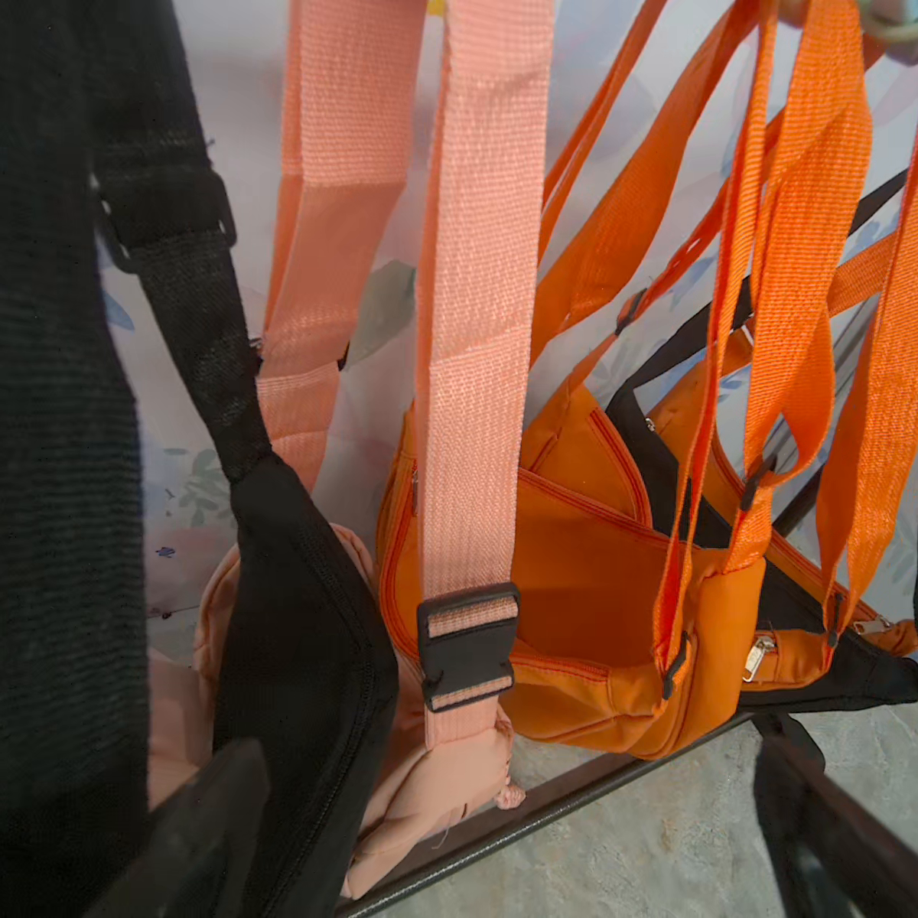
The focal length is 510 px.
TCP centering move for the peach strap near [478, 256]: 0.8 cm left / 7.4 cm up
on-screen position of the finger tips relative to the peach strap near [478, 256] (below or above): below
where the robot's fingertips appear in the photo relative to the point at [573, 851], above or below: above
